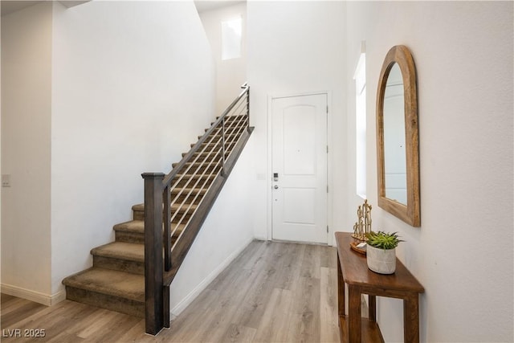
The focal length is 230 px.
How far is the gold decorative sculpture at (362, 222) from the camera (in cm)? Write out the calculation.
Edge pixels: (365, 199), (361, 241)
Physical span: about 27.8 cm
Span in the image = sqrt((365 - 361)^2 + (241 - 199)^2) = 42 px
Depth = focal length * physical span / span in the image = 230 * 27.8 / 42 = 152.2 cm
